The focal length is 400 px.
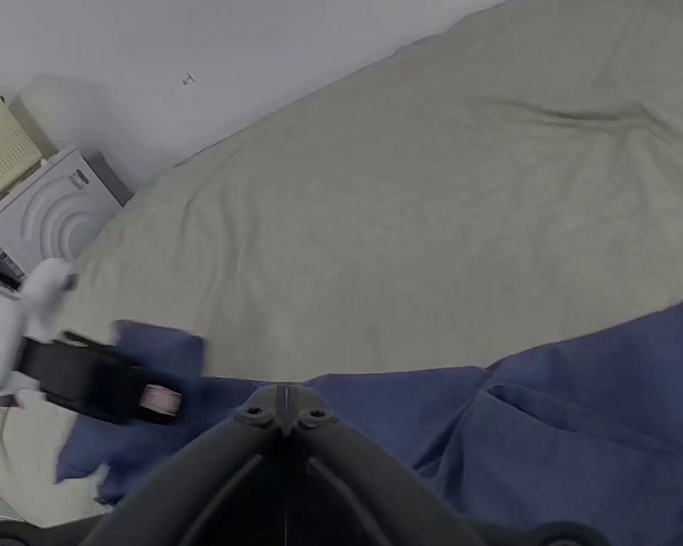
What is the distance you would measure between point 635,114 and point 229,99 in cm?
124.8

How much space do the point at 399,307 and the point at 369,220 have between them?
0.481 feet

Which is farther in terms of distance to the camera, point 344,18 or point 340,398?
point 344,18

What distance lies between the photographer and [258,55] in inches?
44.94

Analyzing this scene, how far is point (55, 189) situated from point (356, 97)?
1208 mm

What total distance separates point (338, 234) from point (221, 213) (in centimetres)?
33.3

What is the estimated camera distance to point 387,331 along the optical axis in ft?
1.108

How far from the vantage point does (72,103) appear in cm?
135.5

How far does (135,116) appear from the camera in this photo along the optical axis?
1.368 m

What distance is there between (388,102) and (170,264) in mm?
503

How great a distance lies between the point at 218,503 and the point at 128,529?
18mm

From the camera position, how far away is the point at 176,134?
4.582 feet

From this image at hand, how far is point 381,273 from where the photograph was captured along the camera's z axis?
391 mm

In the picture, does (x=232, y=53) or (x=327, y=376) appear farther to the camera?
(x=232, y=53)

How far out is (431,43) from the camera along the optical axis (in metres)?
0.901

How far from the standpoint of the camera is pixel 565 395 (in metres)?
0.202

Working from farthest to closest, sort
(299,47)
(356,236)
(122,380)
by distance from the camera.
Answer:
(299,47) → (356,236) → (122,380)

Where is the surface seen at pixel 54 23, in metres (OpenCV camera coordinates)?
(-1.119, -0.960, 1.092)

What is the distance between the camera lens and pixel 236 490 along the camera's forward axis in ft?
0.237

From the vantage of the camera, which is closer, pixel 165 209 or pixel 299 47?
pixel 165 209

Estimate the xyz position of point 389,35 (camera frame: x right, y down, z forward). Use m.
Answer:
(0.161, -0.688, 1.043)

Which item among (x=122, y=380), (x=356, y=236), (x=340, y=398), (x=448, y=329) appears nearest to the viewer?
(x=122, y=380)

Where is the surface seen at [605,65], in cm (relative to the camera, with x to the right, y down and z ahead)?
(35.3, -24.6, 40.6)
